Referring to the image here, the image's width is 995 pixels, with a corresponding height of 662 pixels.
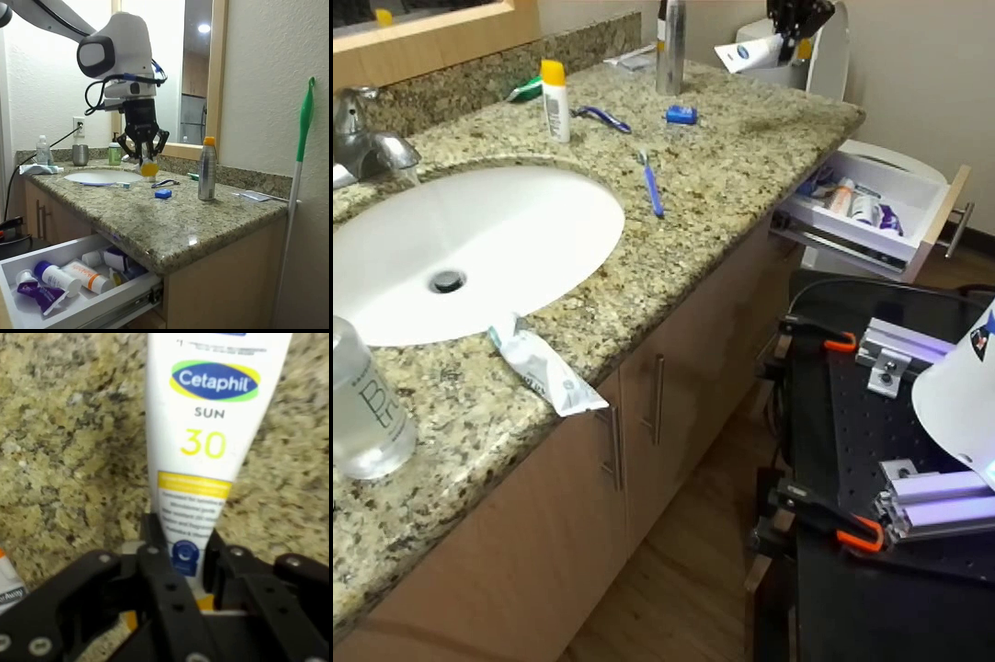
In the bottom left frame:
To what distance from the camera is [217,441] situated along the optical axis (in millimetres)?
138

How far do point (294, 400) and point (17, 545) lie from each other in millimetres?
262

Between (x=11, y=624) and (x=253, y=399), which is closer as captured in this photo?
(x=11, y=624)

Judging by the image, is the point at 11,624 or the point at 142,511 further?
the point at 142,511

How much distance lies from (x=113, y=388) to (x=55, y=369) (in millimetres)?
45

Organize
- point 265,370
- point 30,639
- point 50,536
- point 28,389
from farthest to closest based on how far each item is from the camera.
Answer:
point 50,536
point 28,389
point 265,370
point 30,639

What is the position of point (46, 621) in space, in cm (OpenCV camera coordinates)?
(-3.1, 3.3, 8.4)

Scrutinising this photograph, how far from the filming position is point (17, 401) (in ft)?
0.769

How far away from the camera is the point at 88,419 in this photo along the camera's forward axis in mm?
253

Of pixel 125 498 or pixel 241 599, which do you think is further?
pixel 125 498

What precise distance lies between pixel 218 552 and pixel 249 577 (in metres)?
0.030

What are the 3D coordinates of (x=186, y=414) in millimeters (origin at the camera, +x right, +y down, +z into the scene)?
(9, -33, 135)

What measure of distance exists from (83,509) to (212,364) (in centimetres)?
17.8

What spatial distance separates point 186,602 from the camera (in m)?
0.093

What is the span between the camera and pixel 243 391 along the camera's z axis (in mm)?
134

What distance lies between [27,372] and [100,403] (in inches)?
2.25

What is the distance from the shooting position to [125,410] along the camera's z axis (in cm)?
26.0

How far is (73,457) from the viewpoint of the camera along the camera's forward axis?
0.259m

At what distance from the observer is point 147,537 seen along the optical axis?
5.70 inches

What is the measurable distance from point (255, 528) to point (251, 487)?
4.2 centimetres

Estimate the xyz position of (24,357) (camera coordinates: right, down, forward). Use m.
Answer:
(-0.099, -0.099, 0.227)

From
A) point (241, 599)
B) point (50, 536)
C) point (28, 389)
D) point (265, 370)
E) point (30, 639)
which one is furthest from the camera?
point (50, 536)

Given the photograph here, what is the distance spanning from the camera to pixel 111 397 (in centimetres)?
25.4
